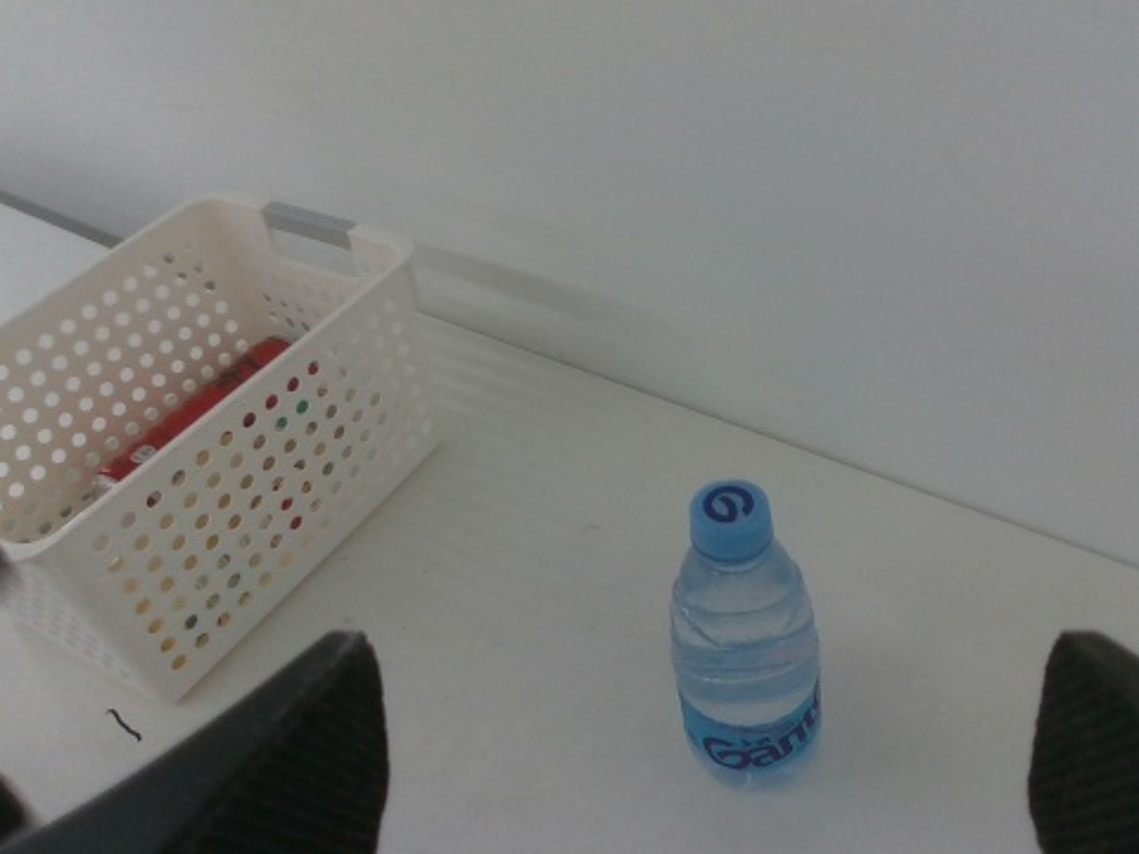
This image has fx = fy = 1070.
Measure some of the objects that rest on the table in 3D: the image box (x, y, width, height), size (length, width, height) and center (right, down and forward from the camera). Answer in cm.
1. blue water bottle: [672, 482, 149, 306], [5.8, 4.1, 15.5], [7.3, 9.5, 44.0] cm

